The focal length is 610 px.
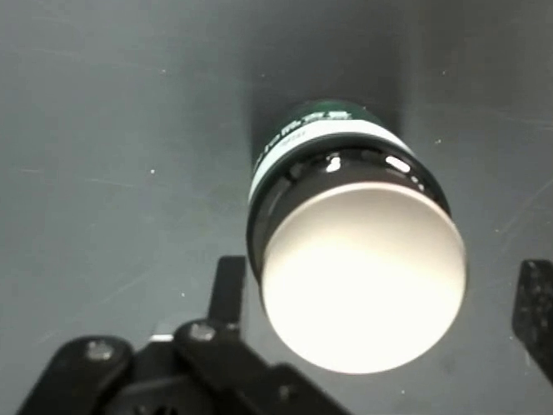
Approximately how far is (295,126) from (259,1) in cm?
6.3

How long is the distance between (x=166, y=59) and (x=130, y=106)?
0.025 meters

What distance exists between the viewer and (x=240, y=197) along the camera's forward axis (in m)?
0.273

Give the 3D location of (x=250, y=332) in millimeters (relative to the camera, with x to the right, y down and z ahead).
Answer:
(-13, 60, 295)

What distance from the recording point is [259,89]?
0.257 meters

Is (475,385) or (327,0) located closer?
(327,0)

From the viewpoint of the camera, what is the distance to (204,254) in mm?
281

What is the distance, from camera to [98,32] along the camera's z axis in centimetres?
24.9

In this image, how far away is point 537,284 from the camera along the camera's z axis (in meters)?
0.148

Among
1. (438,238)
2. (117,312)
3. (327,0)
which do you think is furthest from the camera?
(117,312)

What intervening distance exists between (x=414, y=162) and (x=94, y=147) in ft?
0.482

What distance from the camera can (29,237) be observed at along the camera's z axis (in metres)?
0.278

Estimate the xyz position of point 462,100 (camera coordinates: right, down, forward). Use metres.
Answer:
(0.079, -0.045, 0.260)

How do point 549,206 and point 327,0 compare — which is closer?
point 327,0

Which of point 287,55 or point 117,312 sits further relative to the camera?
point 117,312

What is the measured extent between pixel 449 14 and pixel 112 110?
14.5 cm

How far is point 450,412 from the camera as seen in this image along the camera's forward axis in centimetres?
31.1

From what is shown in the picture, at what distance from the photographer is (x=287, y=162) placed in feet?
0.613

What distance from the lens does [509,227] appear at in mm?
278

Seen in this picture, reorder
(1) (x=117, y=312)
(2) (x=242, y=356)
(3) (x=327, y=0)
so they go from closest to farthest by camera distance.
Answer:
(2) (x=242, y=356) → (3) (x=327, y=0) → (1) (x=117, y=312)

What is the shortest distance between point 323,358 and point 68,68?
0.165 meters

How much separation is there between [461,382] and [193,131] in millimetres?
181

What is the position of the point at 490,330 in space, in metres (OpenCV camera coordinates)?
(0.104, 0.060, 0.295)
